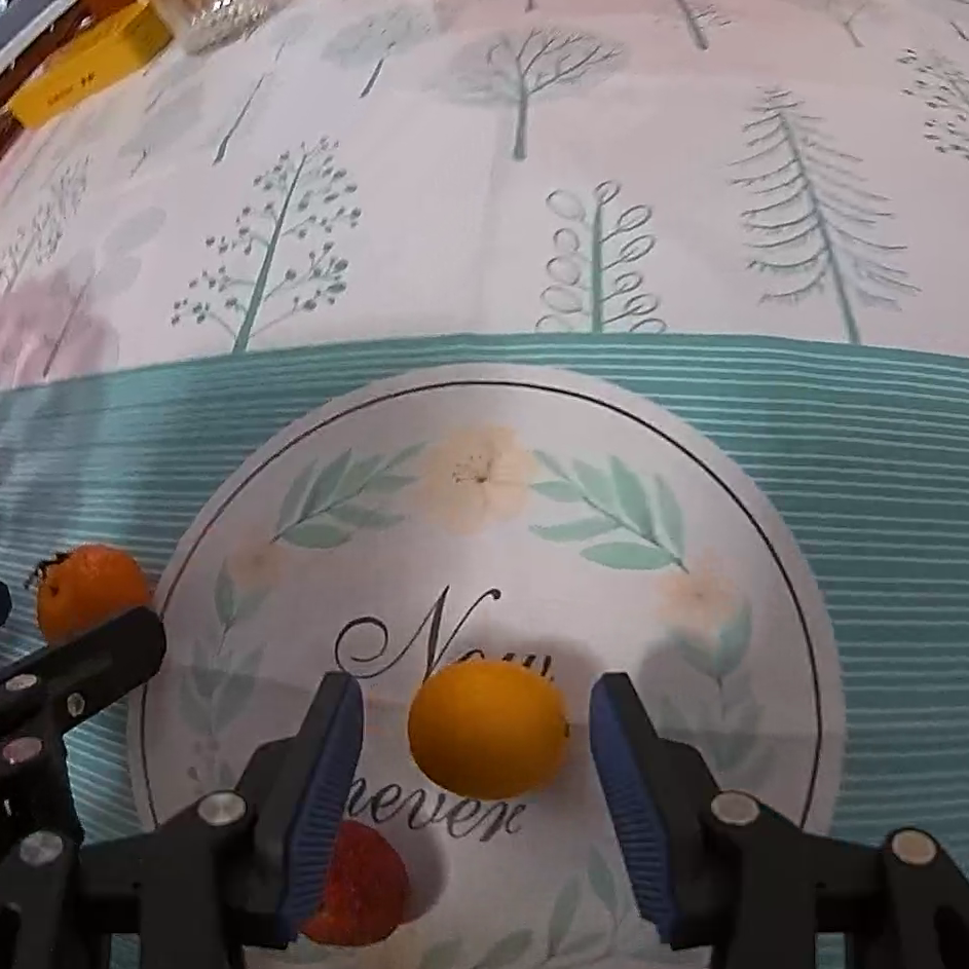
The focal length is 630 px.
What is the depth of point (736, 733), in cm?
13.4
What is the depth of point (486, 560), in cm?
16.4
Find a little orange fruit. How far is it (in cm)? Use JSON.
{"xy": [486, 723], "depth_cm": 12.4}
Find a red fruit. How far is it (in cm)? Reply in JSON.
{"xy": [367, 886], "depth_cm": 12.1}
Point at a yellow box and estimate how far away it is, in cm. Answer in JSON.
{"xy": [115, 46], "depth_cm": 36.2}
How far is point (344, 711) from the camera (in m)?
0.108
